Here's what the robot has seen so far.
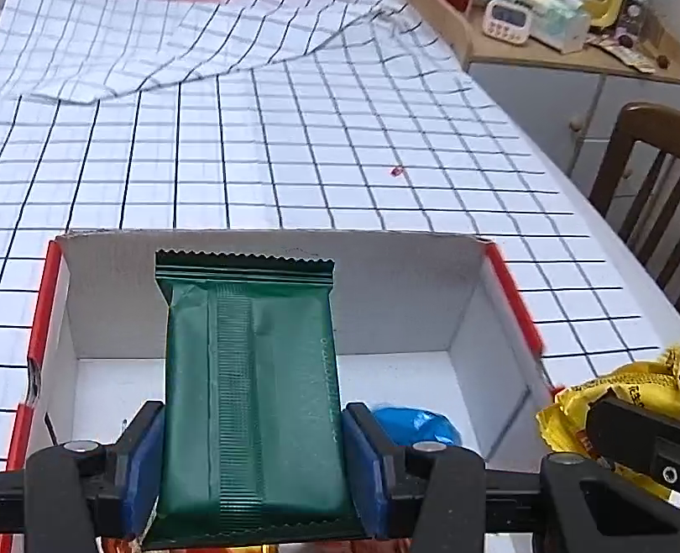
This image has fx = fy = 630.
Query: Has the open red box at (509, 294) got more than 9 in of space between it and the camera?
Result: yes
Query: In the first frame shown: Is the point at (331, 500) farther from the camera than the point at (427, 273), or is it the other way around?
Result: the point at (427, 273)
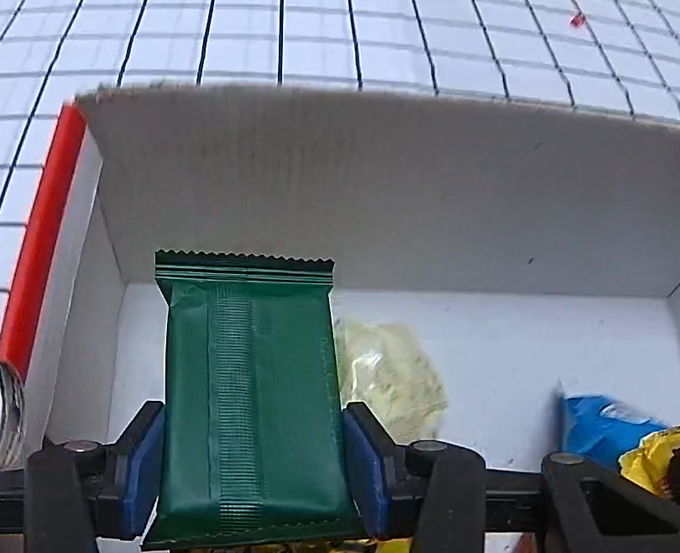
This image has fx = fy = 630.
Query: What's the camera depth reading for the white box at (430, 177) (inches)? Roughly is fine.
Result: approximately 9 in
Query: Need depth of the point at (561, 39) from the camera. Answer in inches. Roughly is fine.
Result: approximately 16 in
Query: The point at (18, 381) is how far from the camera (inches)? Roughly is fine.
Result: approximately 5 in
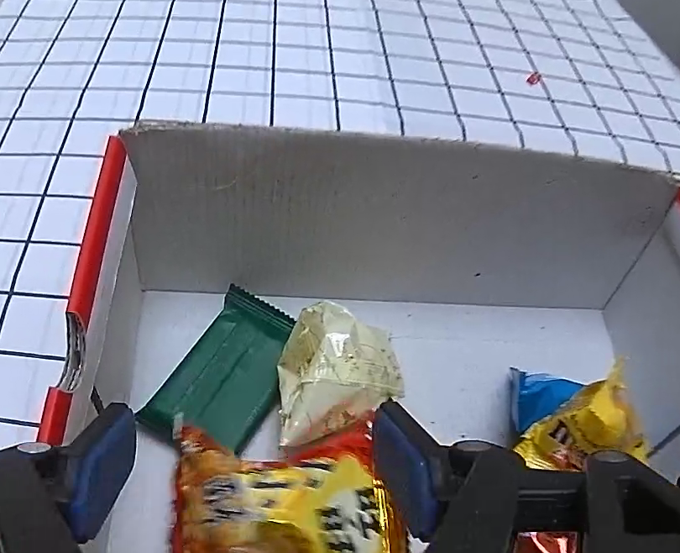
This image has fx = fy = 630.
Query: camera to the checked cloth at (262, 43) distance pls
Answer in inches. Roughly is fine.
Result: approximately 19 in
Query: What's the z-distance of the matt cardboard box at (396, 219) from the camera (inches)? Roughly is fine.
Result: approximately 12 in
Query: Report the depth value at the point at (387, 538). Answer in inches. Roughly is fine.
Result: approximately 9 in
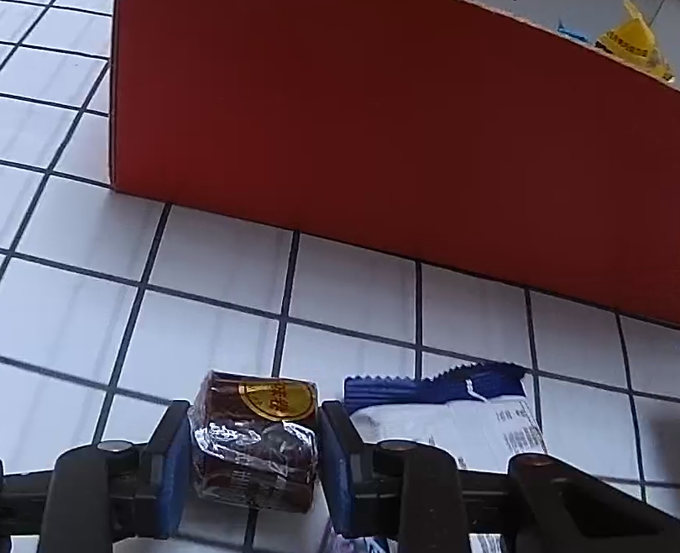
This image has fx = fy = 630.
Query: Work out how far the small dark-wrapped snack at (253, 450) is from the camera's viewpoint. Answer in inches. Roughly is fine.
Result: approximately 5 in
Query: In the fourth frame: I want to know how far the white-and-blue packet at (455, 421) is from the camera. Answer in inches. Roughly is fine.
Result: approximately 7 in
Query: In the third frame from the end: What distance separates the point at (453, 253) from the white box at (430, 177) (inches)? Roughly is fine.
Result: approximately 2 in
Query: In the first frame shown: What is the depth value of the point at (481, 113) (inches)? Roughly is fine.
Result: approximately 31 in
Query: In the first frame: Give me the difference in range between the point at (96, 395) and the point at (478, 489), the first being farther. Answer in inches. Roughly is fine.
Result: approximately 12 in
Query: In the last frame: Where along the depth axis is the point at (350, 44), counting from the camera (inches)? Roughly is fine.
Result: approximately 6 in
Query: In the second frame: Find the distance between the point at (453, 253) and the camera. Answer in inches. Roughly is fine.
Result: approximately 10 in
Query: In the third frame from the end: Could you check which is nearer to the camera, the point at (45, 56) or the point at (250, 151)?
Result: the point at (250, 151)
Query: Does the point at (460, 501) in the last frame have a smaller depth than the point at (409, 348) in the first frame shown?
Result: yes
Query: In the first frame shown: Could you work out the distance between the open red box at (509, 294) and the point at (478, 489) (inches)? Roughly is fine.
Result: approximately 12 in
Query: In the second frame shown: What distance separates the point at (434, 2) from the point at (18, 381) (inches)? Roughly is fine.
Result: approximately 15 in
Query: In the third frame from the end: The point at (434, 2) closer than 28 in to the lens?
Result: yes
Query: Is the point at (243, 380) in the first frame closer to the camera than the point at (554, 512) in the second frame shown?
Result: no
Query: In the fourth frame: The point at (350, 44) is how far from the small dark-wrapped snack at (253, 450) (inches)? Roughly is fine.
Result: approximately 4 in
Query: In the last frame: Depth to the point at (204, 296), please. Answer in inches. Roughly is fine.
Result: approximately 8 in
